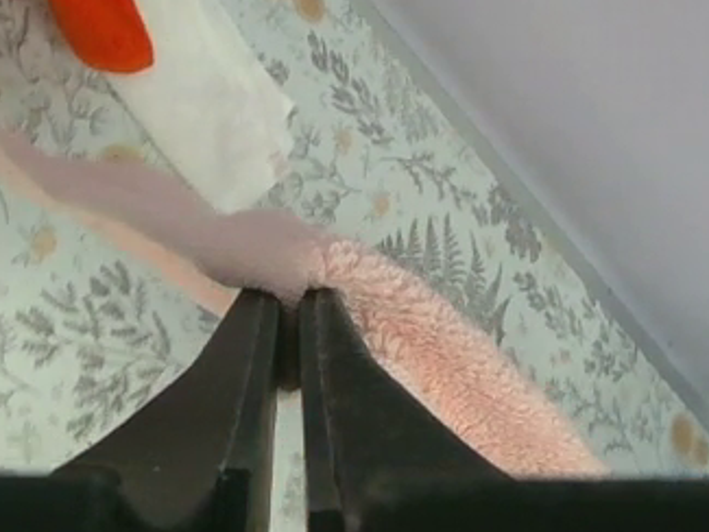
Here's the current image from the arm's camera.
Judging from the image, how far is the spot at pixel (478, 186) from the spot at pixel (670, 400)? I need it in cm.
32.8 centimetres
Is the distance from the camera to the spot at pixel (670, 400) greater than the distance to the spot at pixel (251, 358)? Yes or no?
yes
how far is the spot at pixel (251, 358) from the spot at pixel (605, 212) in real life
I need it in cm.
76.2 centimetres
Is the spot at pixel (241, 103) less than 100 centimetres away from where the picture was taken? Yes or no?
yes
